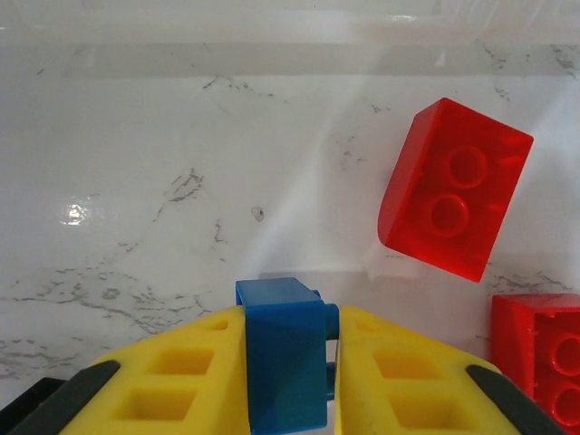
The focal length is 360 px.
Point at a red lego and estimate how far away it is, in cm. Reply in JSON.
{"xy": [453, 186], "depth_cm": 10.8}
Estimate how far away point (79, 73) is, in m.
0.12
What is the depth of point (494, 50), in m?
0.13
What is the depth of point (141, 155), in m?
0.12
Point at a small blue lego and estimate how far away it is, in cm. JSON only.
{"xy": [285, 363], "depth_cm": 8.5}
